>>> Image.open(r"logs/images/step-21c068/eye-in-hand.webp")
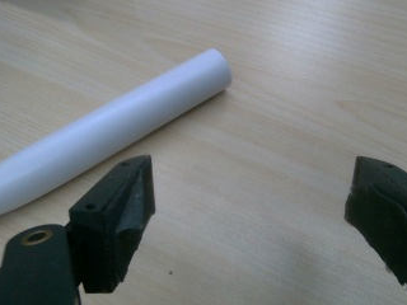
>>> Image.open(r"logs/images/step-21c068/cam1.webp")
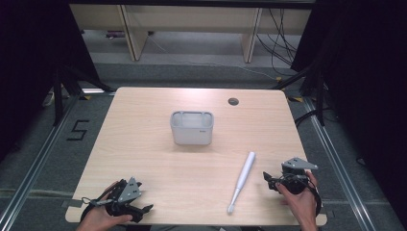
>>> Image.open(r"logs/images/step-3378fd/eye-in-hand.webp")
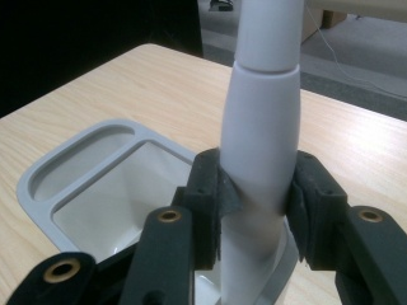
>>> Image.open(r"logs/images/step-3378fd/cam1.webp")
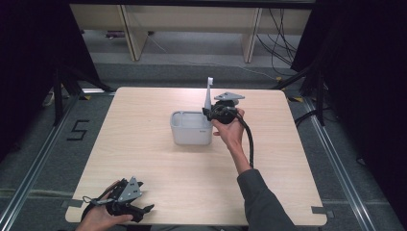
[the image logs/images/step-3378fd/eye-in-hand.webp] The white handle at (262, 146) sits 0.079 metres from the camera.
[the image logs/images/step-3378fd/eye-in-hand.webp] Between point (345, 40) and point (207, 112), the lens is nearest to point (207, 112).
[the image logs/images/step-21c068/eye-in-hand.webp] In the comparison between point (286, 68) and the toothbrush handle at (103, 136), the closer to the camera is the toothbrush handle at (103, 136).
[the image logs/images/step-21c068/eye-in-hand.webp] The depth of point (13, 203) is 0.145 metres.
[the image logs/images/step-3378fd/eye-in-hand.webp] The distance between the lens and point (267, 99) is 0.074 metres.
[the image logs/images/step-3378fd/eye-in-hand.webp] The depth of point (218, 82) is 0.405 metres.
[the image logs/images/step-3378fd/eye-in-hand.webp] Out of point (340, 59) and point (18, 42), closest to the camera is point (18, 42).
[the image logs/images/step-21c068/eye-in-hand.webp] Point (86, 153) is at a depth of 0.152 metres.
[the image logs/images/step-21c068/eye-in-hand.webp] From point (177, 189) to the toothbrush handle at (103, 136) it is 0.048 metres.
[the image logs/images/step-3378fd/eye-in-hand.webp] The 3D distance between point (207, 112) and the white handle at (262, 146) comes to 0.286 metres.
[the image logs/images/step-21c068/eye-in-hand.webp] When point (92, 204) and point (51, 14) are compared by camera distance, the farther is point (51, 14).
